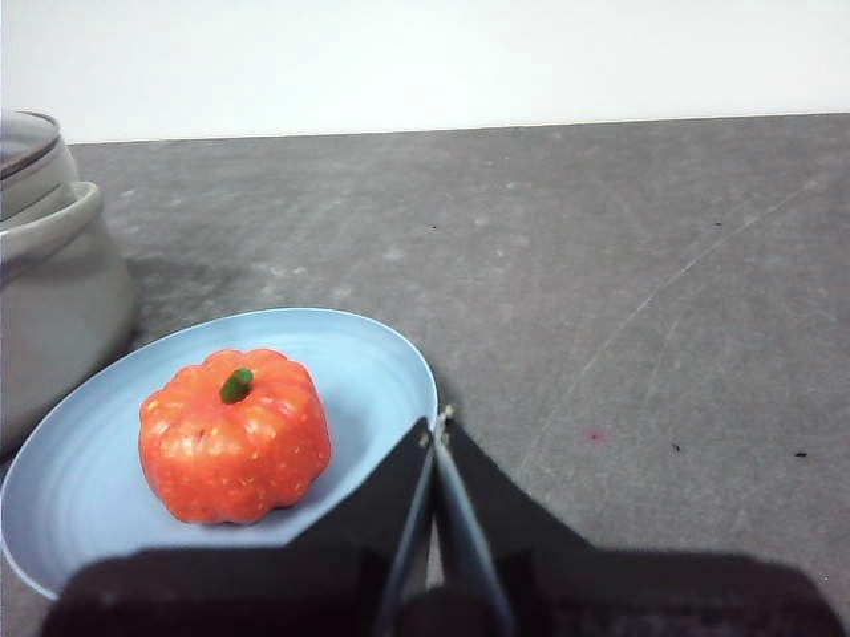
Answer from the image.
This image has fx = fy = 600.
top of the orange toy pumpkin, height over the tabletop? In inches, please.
2.5

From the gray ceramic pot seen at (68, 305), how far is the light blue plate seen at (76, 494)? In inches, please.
3.7

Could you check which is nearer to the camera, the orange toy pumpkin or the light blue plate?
orange toy pumpkin

